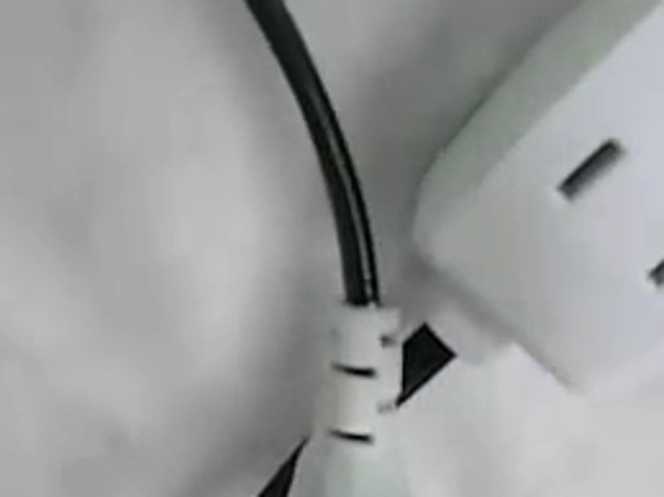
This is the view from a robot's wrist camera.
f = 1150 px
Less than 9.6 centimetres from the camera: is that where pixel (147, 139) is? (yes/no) no
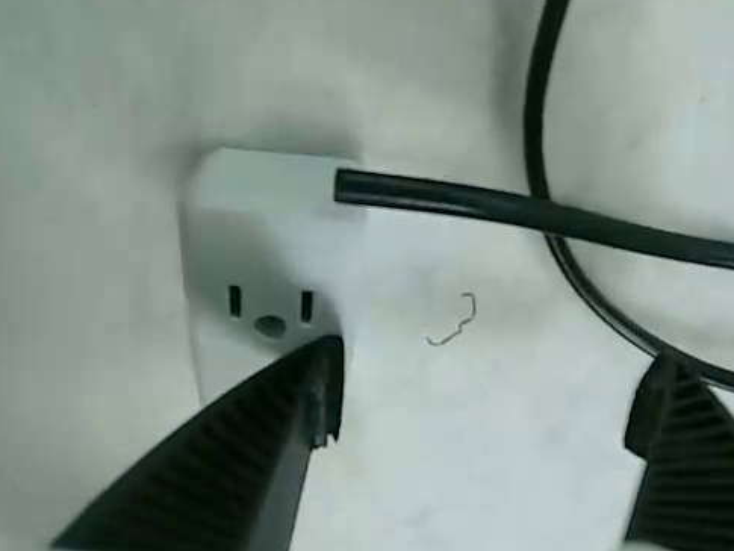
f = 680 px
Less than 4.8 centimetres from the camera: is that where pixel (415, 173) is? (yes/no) no
